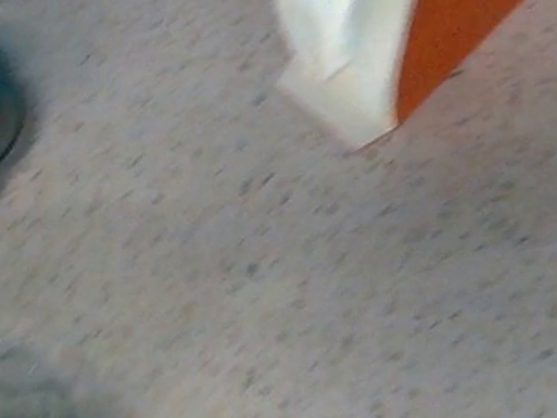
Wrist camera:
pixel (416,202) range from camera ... 25 cm
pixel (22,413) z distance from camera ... 22 cm
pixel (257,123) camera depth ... 27 cm
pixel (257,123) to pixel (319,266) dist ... 6 cm
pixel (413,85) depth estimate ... 24 cm
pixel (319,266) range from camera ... 25 cm
